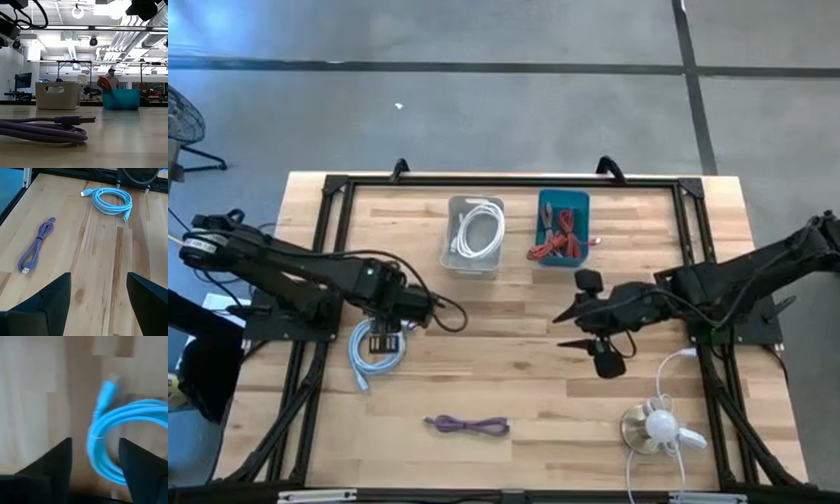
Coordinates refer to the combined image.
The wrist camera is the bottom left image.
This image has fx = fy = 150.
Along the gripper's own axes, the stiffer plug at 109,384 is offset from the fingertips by 22mm right, 36mm up and 85mm forward.
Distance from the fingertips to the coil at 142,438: 124mm.
